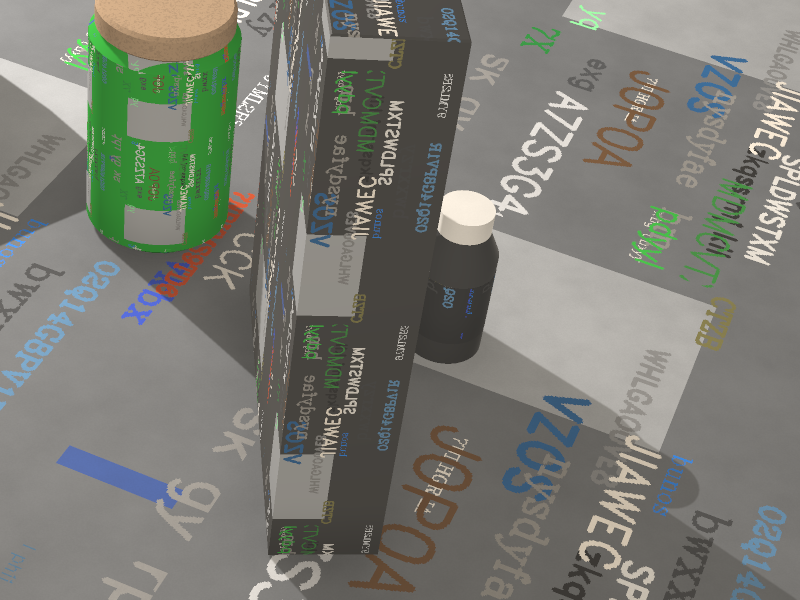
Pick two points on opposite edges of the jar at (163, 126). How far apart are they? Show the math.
Actual span ≈ 8.0 cm
Edges: (87, 125), (234, 127)
Apparent span = √((234 − 87)² + (127 − 125)²) = 147 px
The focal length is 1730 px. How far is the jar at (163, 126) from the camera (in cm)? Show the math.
Depth = focal length × actual span / apparent span = 1730 × 8.0 / 147 = 94.1 cm
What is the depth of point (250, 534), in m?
0.844
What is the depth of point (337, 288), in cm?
72.4
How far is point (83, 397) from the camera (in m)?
0.899
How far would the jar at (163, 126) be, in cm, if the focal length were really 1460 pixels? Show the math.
Depth = focal length × actual span / apparent span = 1460 × 8.0 / 147 = 79.5 cm
